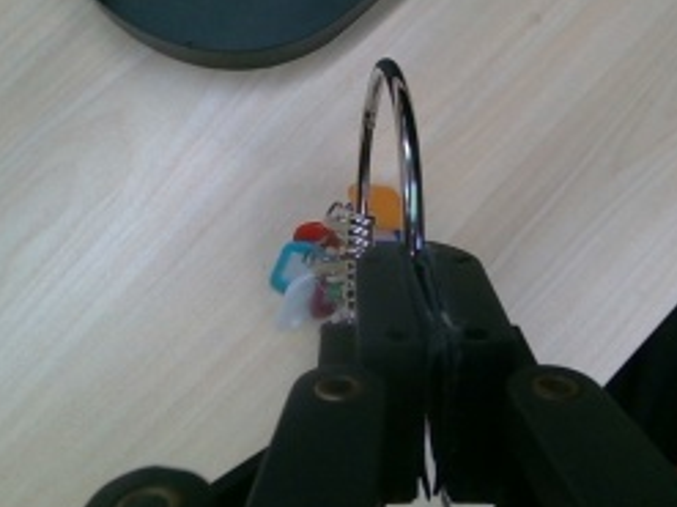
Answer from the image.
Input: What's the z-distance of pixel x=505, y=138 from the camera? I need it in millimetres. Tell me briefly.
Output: Around 280mm.
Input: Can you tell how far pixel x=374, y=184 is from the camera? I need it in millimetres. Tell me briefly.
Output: It's roughly 269mm from the lens.
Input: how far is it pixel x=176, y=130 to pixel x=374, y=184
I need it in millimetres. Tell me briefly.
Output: The distance is about 91mm.
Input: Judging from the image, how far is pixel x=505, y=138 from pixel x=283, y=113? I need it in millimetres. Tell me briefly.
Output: ~105mm
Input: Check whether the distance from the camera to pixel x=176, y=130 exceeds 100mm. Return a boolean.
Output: True
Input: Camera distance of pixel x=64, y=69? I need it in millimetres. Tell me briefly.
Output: Close to 259mm.
